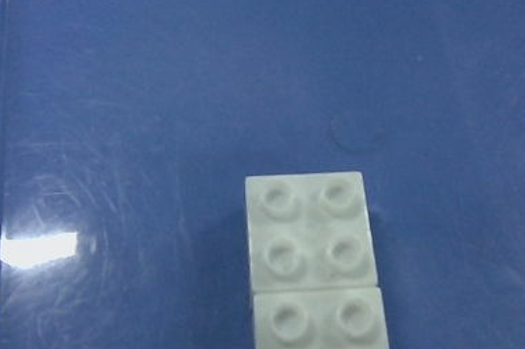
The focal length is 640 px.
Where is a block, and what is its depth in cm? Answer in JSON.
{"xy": [308, 218], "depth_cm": 16.9}
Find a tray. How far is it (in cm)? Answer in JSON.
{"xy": [139, 22], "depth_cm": 22.3}
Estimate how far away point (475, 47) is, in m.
0.224
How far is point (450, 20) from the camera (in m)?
0.229
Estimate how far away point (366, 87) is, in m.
0.214
